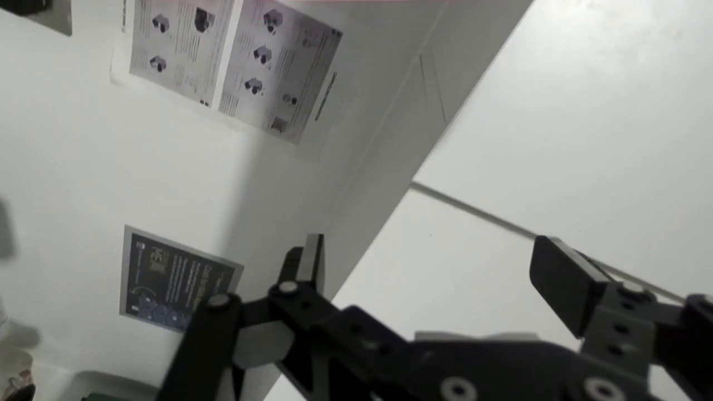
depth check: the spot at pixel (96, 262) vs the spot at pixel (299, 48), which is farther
The spot at pixel (96, 262).
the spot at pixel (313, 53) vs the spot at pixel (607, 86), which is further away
The spot at pixel (313, 53).
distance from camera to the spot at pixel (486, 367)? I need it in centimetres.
About 7.7 centimeters.
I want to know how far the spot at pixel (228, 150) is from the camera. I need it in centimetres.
About 57.7 centimeters.
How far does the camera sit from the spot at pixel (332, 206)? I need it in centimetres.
About 62.5 centimeters.
